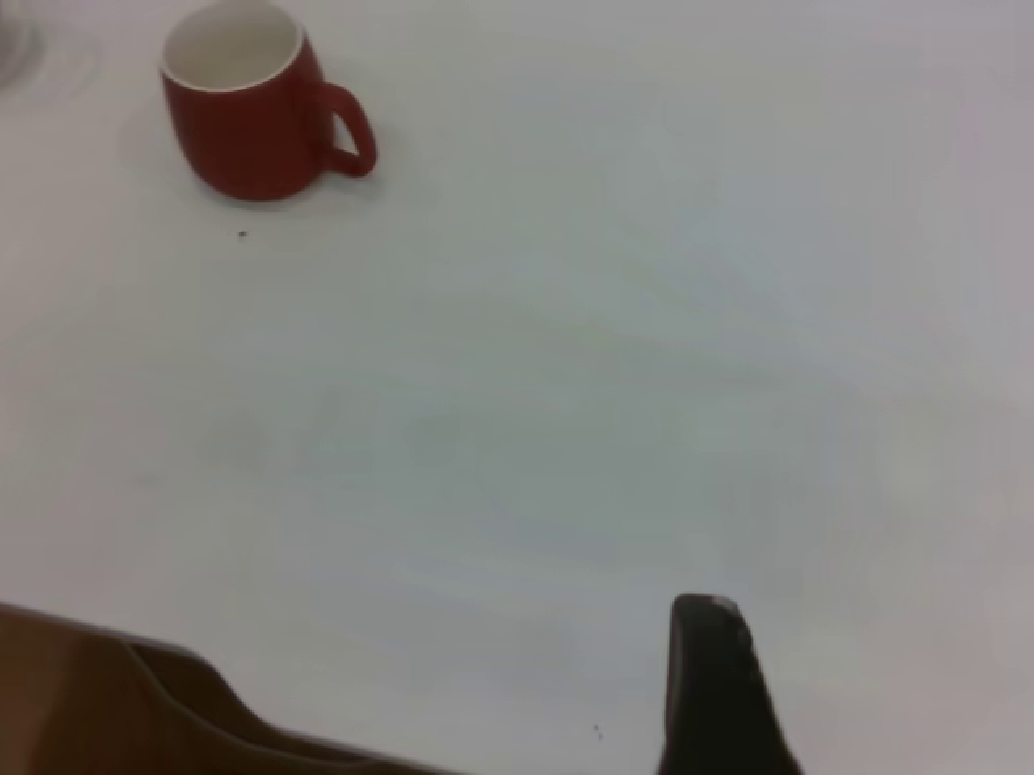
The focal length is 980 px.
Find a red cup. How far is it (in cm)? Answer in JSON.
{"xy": [252, 121], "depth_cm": 54.6}
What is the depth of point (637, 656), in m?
0.469
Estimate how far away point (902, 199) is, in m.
0.605
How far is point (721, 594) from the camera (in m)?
0.484
